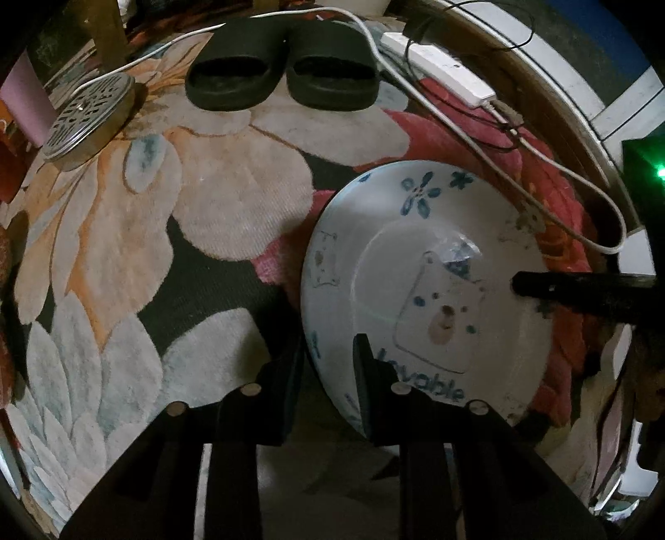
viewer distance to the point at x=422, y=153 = 21 centimetres
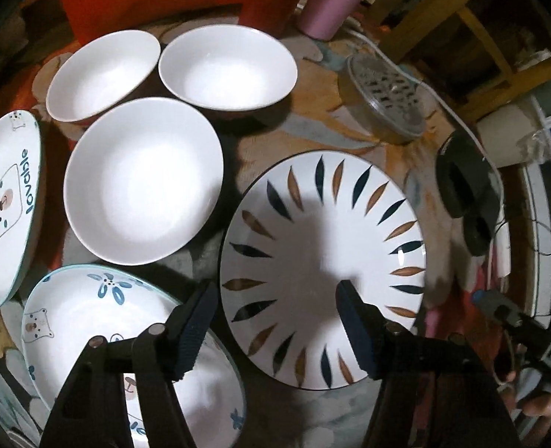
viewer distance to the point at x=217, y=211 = 17 centimetres
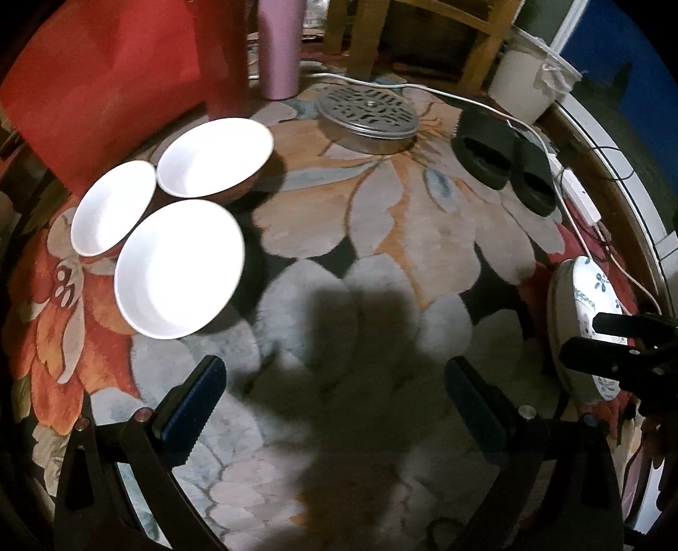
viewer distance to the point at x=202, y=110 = 30 centimetres
